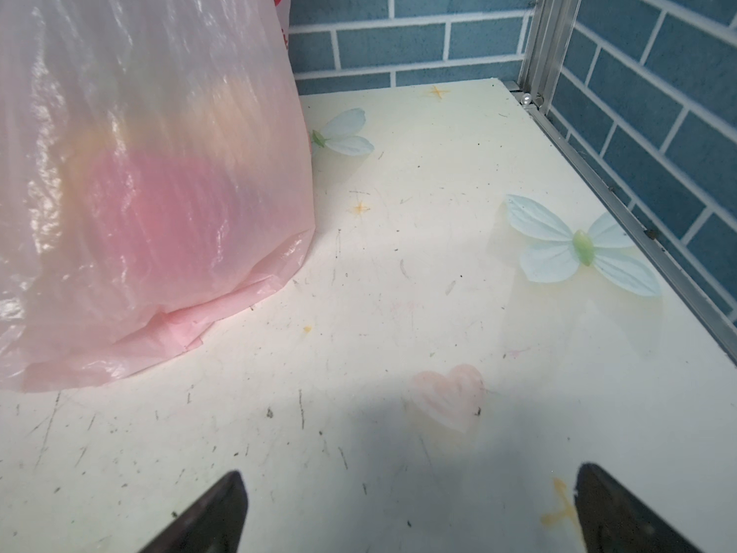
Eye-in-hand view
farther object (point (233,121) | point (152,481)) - point (233,121)
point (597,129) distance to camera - 34 cm
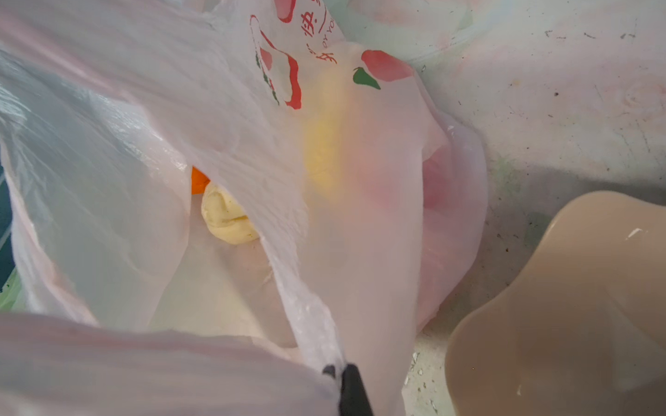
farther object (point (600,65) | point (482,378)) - point (600,65)
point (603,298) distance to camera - 19 cm
